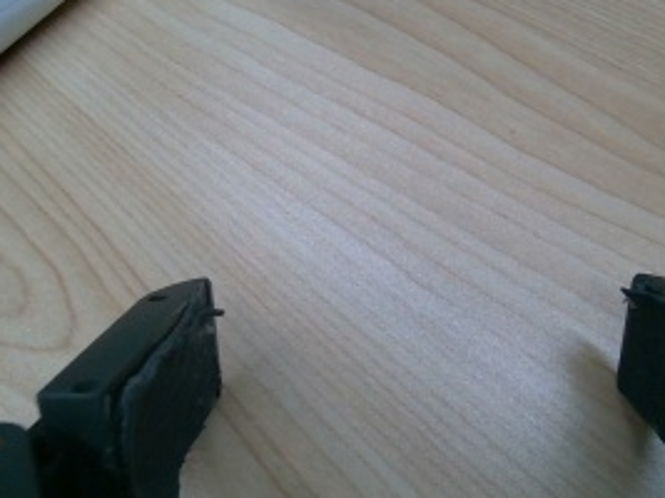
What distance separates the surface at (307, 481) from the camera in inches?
Around 3.7 in.
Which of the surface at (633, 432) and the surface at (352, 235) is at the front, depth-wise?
The surface at (633, 432).
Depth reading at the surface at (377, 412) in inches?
Around 3.9 in.
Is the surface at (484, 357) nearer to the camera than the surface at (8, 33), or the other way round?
The surface at (484, 357).
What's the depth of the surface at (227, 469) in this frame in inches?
Around 3.8 in.
